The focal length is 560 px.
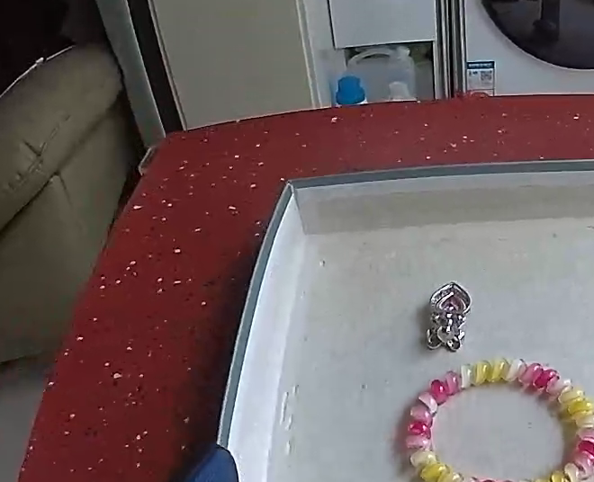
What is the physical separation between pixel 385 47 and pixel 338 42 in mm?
106

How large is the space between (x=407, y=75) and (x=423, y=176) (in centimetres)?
98.5

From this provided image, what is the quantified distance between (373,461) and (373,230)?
0.13 meters

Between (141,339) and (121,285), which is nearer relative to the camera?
(141,339)

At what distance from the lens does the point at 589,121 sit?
1.113ft

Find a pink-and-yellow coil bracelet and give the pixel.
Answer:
[506,433]

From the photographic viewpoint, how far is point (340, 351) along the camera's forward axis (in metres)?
0.24

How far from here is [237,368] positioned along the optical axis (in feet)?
0.67

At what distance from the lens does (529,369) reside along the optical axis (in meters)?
0.19

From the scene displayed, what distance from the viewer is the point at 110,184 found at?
0.99 meters

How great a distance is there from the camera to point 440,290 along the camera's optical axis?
238 mm

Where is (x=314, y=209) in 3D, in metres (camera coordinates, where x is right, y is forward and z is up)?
(0.009, 0.288, 0.016)

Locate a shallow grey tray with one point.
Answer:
(256, 301)

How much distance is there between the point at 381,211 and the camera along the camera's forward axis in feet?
0.93

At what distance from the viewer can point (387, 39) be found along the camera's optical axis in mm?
1166

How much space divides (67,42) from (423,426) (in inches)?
44.67

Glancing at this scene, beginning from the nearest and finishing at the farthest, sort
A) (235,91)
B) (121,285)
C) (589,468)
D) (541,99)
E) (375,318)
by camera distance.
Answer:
(589,468), (375,318), (121,285), (541,99), (235,91)

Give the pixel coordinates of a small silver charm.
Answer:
[447, 313]

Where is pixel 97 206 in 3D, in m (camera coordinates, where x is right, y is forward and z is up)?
(-0.350, 0.920, 0.063)
